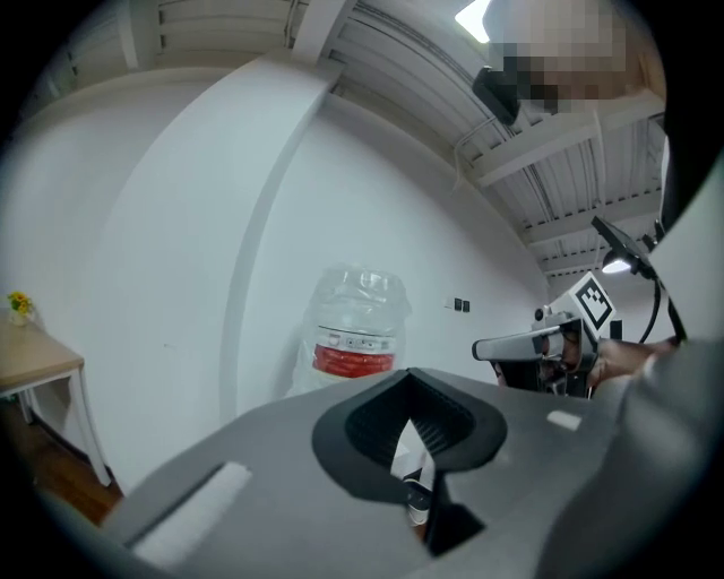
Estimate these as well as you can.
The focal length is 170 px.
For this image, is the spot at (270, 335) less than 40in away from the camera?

Yes

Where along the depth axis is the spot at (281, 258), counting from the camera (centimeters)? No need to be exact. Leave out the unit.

70

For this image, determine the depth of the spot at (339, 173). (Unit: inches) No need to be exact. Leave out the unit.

35

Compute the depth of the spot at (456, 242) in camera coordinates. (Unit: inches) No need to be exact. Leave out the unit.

51

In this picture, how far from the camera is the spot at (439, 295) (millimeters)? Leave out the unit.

1119

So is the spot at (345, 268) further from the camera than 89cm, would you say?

No

